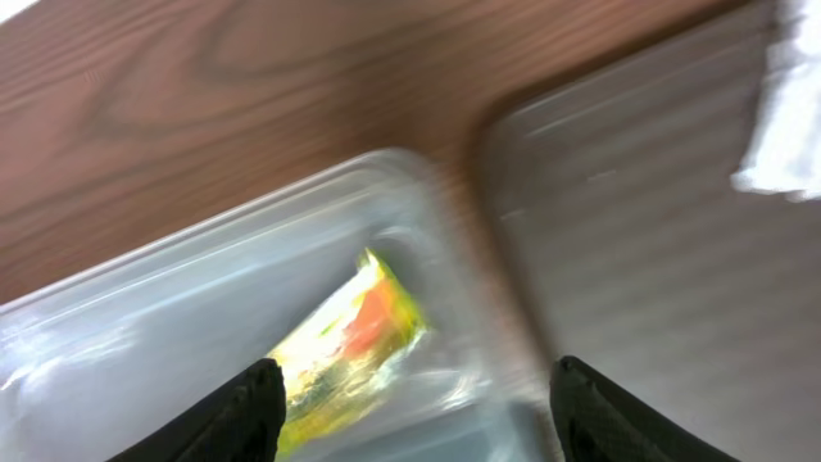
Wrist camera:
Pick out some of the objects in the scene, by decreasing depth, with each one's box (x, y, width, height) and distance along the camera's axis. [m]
clear plastic container: [0, 150, 526, 312]; 0.261 m
yellow snack packet: [267, 250, 160, 207]; 0.226 m
dark gray tray: [481, 3, 340, 459]; 0.221 m
white plastic packet: [732, 0, 89, 200]; 0.204 m

